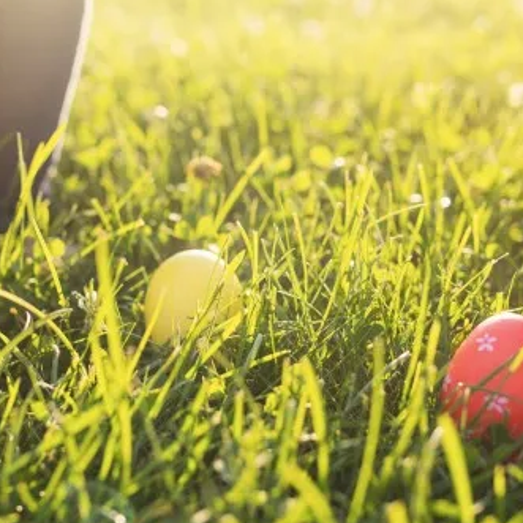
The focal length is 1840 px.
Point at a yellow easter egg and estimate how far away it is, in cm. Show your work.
Position in the image: (190, 294)
Endpoints: (147, 321), (231, 270)
Size in the image = √((231 - 147)² + (321 - 270)²) = 98 px
Real size ≈ 4.3 cm
Distance = focal length × real size / size in the image = 1840 × 4.3 / 98 = 80.7 cm
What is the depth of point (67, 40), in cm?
100.5
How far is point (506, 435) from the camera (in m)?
0.71
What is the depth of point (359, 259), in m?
0.81
